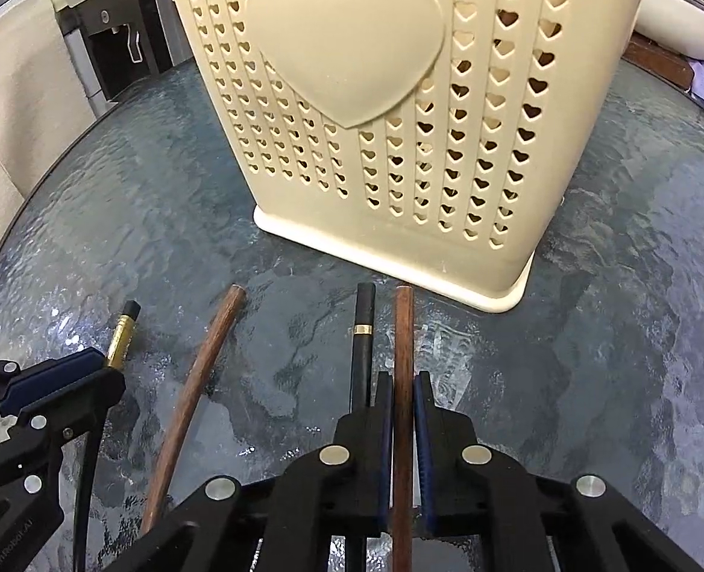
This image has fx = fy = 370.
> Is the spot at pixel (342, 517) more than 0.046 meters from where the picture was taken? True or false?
True.
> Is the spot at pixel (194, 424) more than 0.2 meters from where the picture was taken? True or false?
False.
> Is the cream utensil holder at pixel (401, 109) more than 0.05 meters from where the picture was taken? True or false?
True.
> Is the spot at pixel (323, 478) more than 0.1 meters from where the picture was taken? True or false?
False.
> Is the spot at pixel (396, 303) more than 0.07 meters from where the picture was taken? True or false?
True.
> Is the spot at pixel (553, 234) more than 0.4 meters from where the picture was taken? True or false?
False.
